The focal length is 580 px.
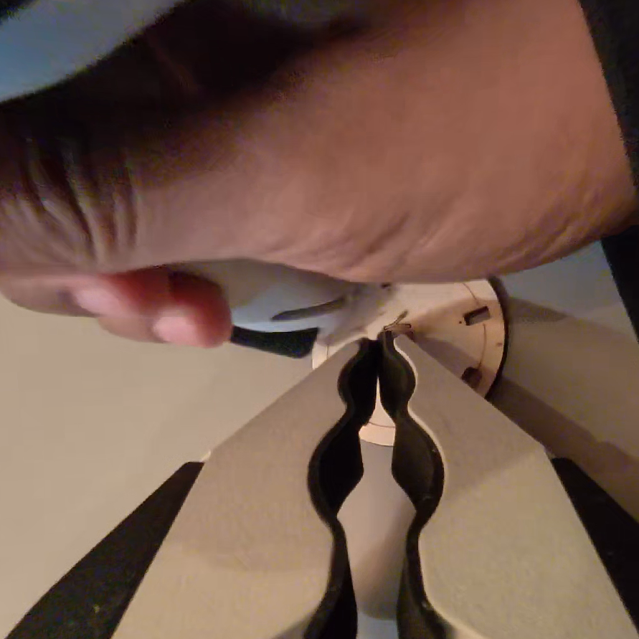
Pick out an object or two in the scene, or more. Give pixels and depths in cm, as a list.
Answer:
- round wooden disc (474,328): 14.3 cm

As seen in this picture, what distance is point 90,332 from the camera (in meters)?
0.215

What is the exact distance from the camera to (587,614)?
6.4 centimetres

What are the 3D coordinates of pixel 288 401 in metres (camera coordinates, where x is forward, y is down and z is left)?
(0.110, 0.017, 0.005)

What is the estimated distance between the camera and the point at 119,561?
3.08 inches

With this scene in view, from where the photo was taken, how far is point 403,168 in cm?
7.5

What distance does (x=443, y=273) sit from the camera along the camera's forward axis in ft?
0.290

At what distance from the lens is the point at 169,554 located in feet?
0.258

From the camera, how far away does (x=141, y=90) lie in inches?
3.03

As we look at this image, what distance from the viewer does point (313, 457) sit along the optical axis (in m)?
0.095
